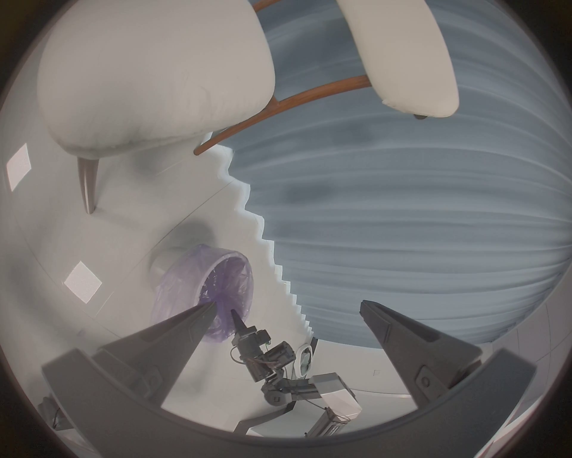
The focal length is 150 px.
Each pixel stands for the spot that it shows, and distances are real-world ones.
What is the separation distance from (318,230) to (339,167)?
330 millimetres

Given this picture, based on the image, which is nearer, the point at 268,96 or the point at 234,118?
the point at 234,118

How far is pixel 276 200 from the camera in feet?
2.235

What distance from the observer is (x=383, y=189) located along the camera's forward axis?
48.9 centimetres

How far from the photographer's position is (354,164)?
47.9cm

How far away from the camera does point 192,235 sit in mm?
540

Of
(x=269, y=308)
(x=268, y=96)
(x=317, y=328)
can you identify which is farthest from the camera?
(x=317, y=328)

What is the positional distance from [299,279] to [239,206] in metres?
0.643

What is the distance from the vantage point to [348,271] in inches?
31.30

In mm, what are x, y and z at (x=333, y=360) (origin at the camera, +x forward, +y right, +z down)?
(1680, 671, 1817)

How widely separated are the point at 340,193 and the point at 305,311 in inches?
50.89

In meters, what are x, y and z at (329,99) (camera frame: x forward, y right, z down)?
(0.351, 0.125, -0.371)

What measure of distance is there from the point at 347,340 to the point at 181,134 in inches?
91.73

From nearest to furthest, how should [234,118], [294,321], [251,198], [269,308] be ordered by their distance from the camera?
[234,118]
[251,198]
[269,308]
[294,321]

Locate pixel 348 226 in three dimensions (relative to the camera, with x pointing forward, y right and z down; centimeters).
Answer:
(68.9, 29.2, -1.5)

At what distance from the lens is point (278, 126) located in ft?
1.631

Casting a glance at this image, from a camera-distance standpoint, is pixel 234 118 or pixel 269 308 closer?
pixel 234 118

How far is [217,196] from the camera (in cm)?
63.9

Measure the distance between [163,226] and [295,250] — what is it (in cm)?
70.1

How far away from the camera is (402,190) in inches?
18.10

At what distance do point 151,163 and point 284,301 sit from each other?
1.235m

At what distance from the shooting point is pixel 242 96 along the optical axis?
15.6cm

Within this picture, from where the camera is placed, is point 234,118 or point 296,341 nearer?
point 234,118
